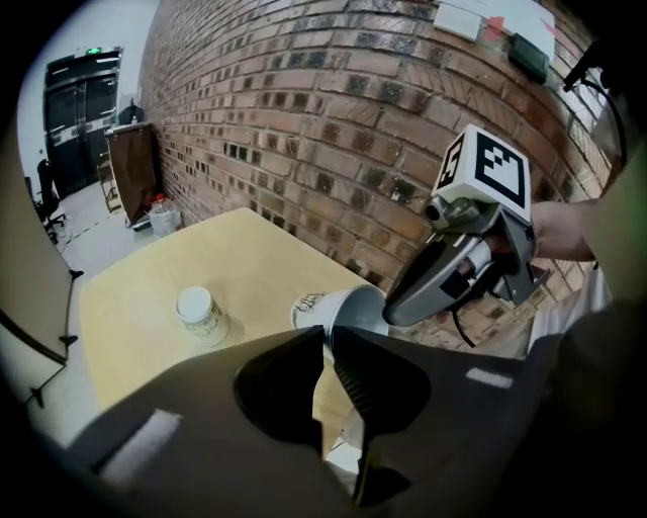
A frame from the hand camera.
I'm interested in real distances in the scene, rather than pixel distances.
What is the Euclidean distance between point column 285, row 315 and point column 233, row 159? About 22.6 inches.
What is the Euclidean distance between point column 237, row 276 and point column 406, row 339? About 23.5 inches.
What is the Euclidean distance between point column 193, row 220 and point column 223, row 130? About 32.4 inches.
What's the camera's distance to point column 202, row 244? About 13.8 inches.
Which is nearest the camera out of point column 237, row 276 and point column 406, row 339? Point column 237, row 276.
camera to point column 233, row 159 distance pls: About 18.4 inches.
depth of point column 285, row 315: About 11.5 inches.
